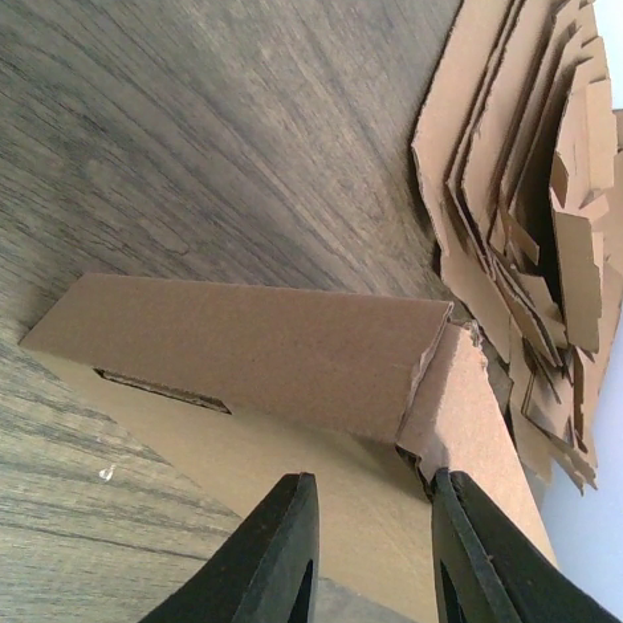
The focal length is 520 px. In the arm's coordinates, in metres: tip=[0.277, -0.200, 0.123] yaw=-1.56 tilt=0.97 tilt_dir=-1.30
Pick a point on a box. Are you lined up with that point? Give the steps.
Box: pixel (252, 385)
Spot straight below the gripper: (284, 466)
Error right in the picture ≈ -0.005 m
Error up in the picture ≈ 0.019 m
Picture right, in the arm's axes = (cos(yaw), sin(yaw)) = (cos(-1.56), sin(-1.56)) = (0.011, -1.000)
Picture up, in the arm's axes = (-sin(yaw), cos(yaw)) = (1.000, 0.011)
Move = error right * picture right + error up * picture up = -0.005 * (0.011, -1.000) + 0.019 * (1.000, 0.011) = (0.019, 0.005) m
Goal = tip + move = (0.277, -0.200) + (0.019, 0.005) = (0.296, -0.195) m
Length of the move = sqrt(0.019^2 + 0.005^2) = 0.01965 m
Lined up (within 0.02 m)? 0.01965 < 0.02, so yes
